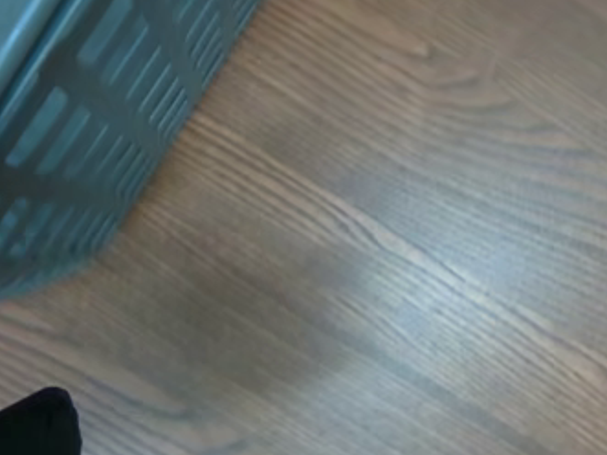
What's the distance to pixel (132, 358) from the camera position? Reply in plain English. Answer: Somewhere near 0.389 m.
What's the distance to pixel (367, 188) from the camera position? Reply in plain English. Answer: Somewhere near 0.393 m.
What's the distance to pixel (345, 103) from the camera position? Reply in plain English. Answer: Somewhere near 0.397 m.
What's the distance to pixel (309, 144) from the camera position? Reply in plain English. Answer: Somewhere near 0.395 m.
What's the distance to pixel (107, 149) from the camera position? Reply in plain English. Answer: Somewhere near 0.252 m.
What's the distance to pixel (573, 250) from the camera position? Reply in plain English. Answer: Somewhere near 0.389 m.
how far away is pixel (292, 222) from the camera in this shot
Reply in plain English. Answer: Depth: 0.392 m.
